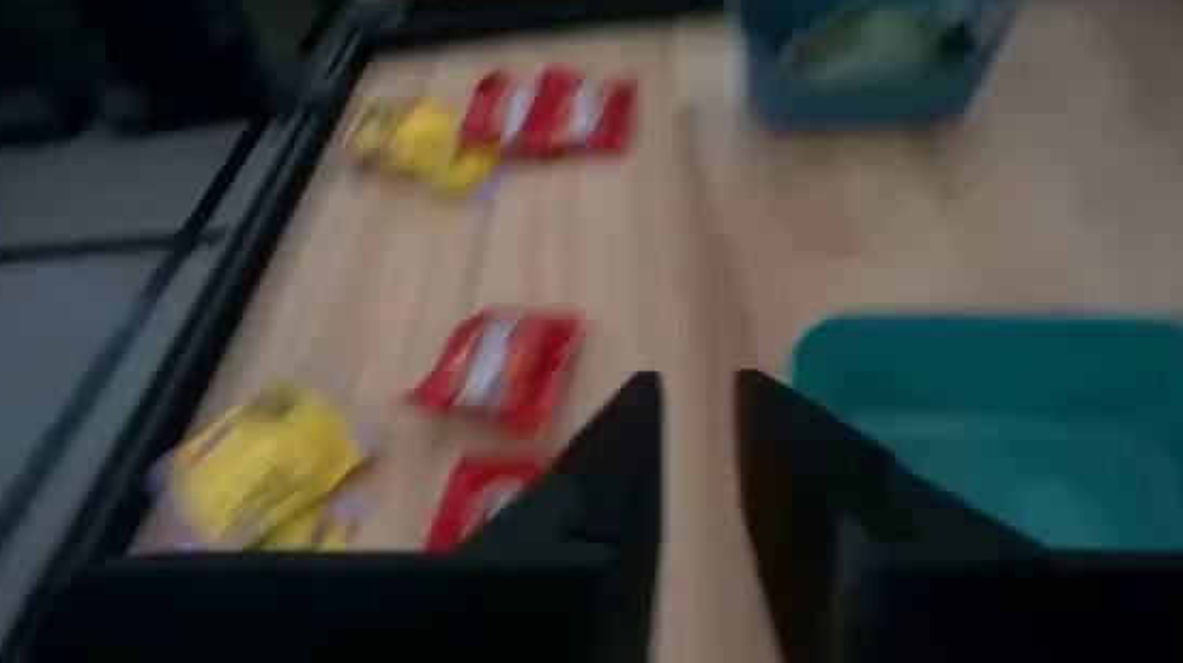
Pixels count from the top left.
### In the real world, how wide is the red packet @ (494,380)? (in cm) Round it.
6 cm.

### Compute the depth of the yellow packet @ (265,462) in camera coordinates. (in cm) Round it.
30 cm.

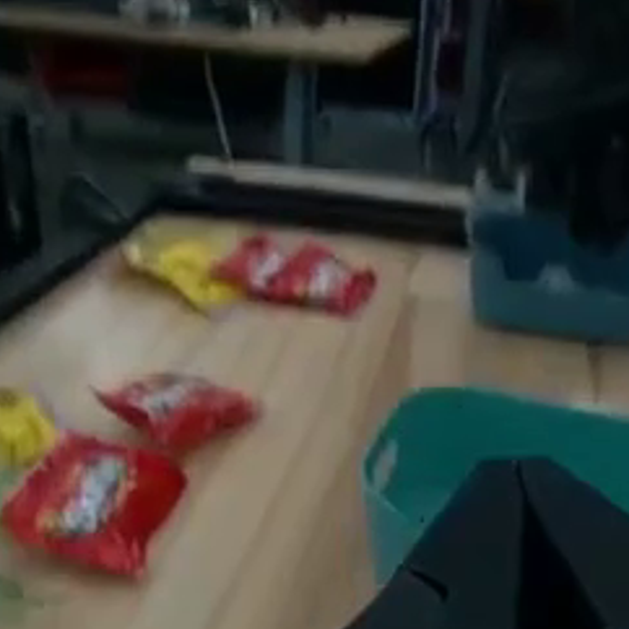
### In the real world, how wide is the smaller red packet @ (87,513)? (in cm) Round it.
6 cm.

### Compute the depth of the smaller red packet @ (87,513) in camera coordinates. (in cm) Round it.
37 cm.

